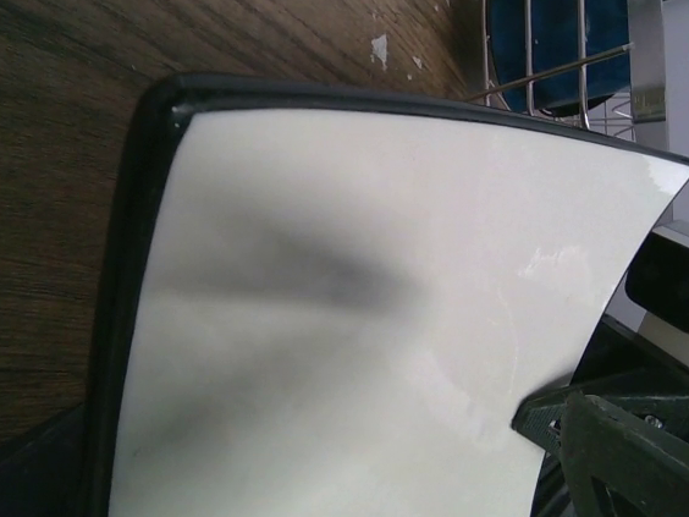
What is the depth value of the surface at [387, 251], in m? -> Approximately 0.103 m
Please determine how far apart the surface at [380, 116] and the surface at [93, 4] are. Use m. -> Approximately 0.084 m
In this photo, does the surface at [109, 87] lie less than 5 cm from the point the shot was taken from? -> No
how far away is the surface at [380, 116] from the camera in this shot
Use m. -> Approximately 0.084 m
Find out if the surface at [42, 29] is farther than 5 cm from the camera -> Yes
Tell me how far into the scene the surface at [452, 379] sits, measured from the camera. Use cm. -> Approximately 15.3 cm
